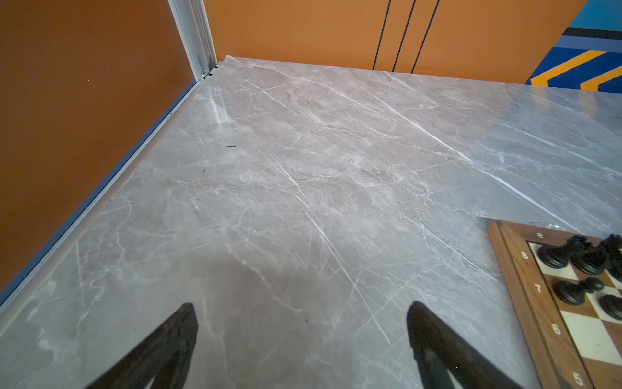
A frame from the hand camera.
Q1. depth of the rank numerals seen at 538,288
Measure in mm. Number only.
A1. 163

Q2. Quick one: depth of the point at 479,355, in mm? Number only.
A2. 65

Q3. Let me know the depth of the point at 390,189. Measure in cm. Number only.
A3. 23.9

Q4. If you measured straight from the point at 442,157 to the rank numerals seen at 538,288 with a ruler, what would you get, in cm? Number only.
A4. 15.2

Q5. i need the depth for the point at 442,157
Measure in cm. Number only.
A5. 27.1

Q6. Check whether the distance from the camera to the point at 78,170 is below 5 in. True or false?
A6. false

